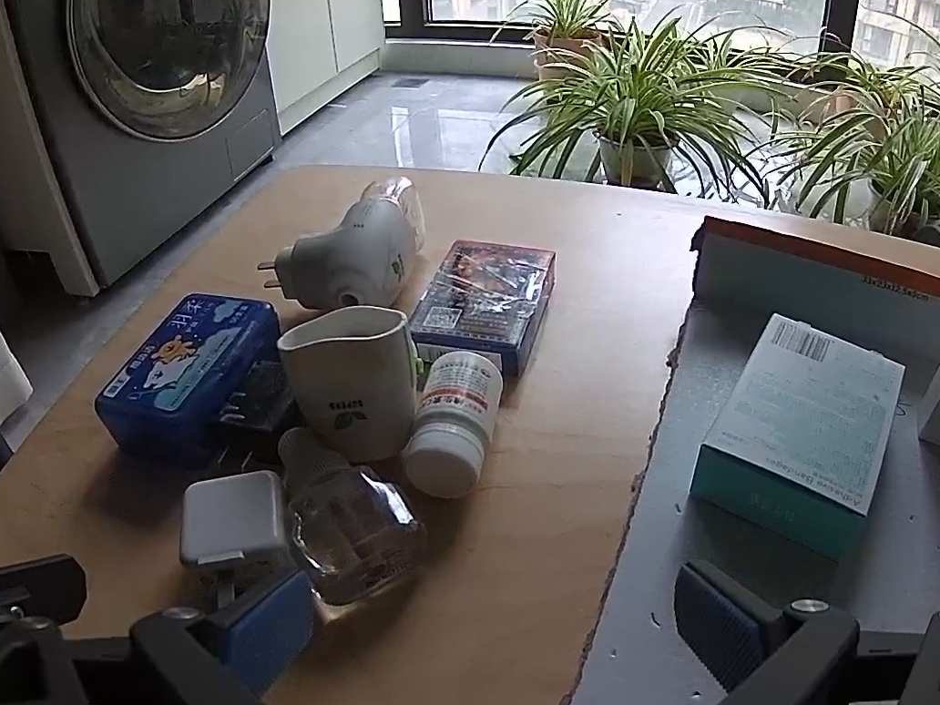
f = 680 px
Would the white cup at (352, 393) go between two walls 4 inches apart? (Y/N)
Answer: Y
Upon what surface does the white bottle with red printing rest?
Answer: The bottle rests on a light wood-coloured tabletop.
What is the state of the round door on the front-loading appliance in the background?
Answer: It is shut.
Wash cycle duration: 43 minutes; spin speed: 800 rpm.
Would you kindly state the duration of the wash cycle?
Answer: The wash cycle lasts 43 minutes.
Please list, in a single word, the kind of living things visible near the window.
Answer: Plants
